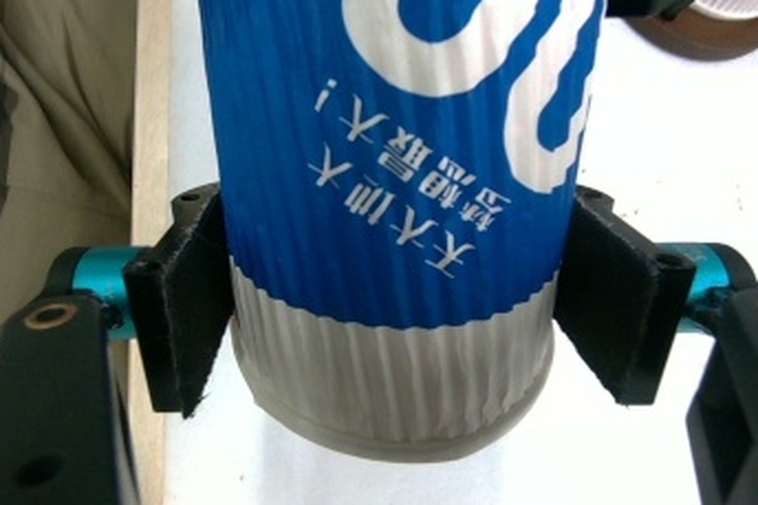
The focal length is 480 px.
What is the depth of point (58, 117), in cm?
26.5
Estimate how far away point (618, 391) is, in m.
0.086
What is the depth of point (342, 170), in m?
0.066
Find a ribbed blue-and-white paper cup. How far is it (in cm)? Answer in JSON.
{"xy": [397, 82], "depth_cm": 6.1}
